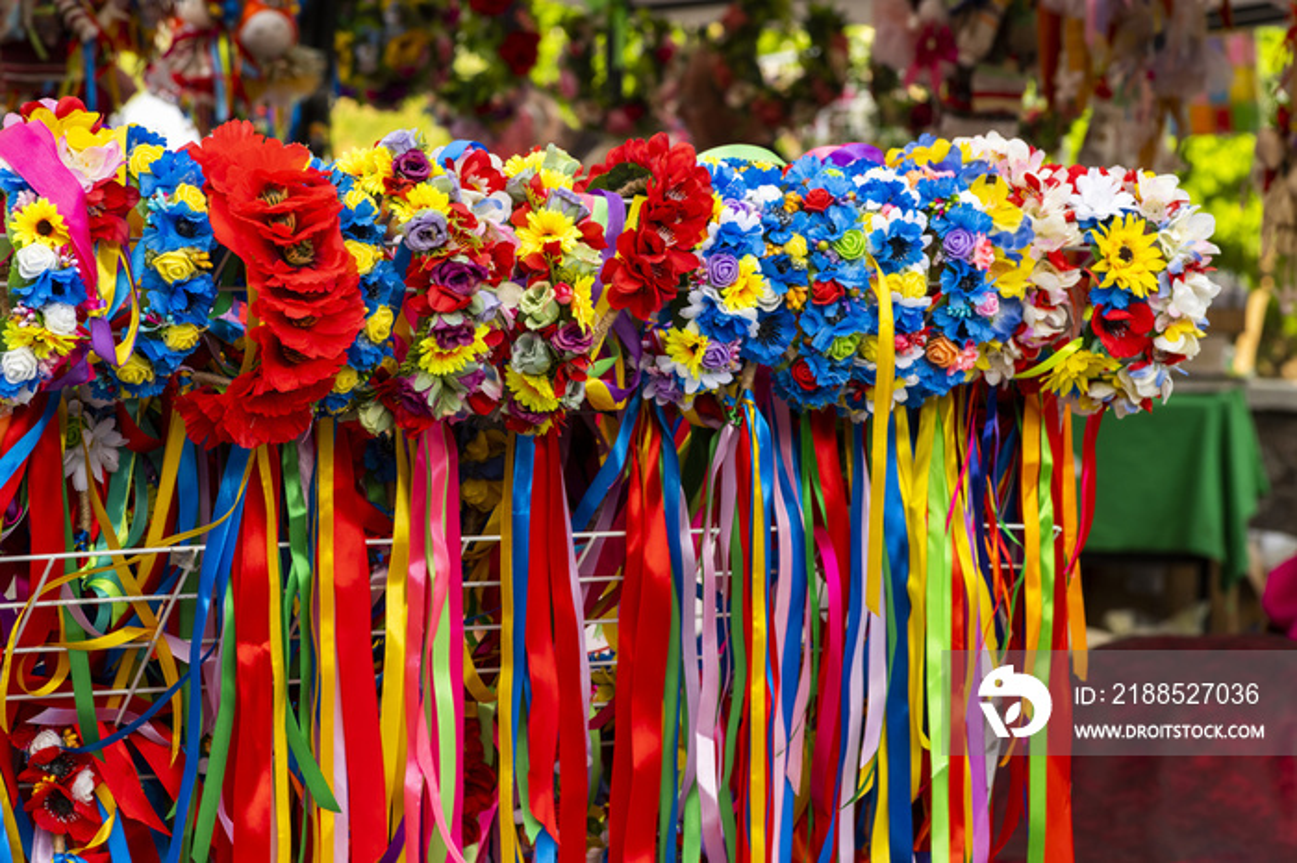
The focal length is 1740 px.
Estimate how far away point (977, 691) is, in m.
1.32
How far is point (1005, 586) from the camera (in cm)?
136.1
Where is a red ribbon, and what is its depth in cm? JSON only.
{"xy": [356, 660], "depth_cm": 120.8}
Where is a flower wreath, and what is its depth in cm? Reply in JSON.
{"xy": [278, 289], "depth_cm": 111.5}
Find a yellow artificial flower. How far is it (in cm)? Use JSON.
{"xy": [1129, 256], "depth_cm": 128.3}
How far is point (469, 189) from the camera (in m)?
1.17
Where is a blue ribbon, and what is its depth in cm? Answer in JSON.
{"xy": [608, 469], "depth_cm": 125.7}
